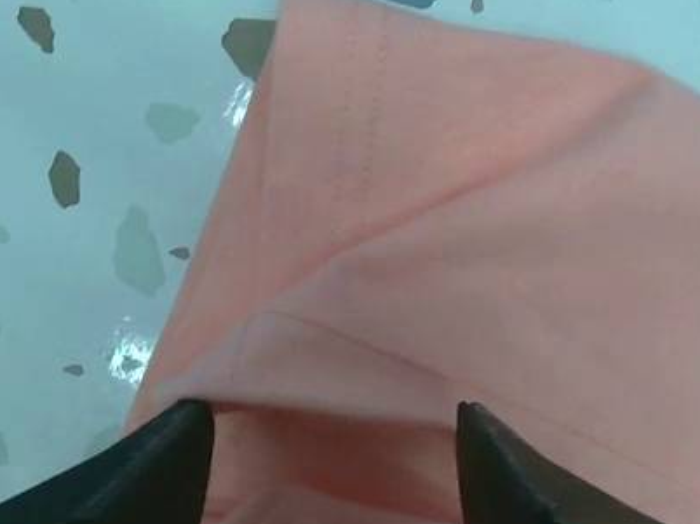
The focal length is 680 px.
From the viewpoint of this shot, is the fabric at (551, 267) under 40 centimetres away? Yes
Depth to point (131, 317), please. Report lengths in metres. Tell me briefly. From the viewpoint of this photo, point (131, 317) is 0.175 metres away.
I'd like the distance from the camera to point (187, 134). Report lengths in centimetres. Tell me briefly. From where the picture was taken, point (187, 134) is about 17.2 centimetres away.
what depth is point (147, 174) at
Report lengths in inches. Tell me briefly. The range from the camera to point (147, 174) is 6.8 inches.
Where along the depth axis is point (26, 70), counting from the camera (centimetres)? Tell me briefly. From where the picture was taken, point (26, 70) is about 17.5 centimetres away.
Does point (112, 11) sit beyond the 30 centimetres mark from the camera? No
